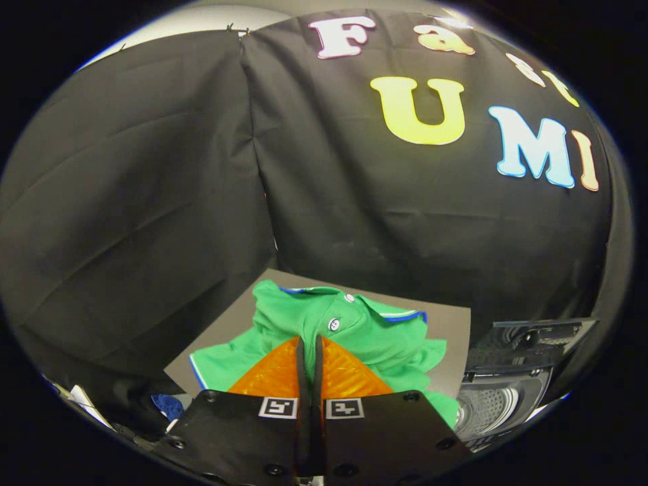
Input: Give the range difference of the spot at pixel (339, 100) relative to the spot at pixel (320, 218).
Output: -26.3 cm.
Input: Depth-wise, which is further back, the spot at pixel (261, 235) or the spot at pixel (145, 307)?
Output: The spot at pixel (261, 235).
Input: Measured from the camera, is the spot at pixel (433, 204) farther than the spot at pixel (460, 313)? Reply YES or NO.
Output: YES.
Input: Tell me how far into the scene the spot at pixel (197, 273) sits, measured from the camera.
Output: 72.0 cm.
